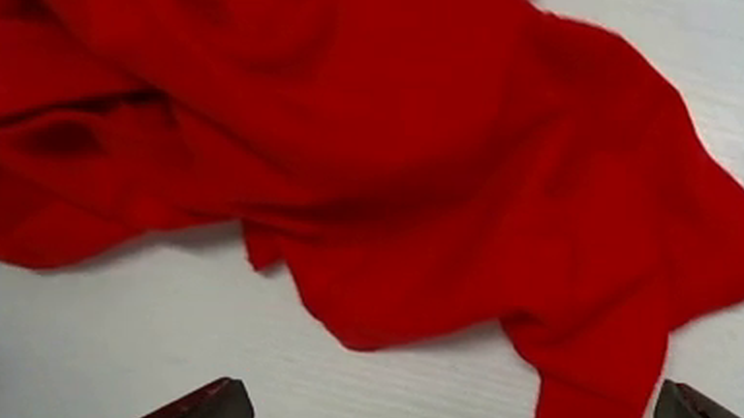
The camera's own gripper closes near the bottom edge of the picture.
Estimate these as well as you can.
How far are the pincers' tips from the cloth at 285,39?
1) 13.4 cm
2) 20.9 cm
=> 1
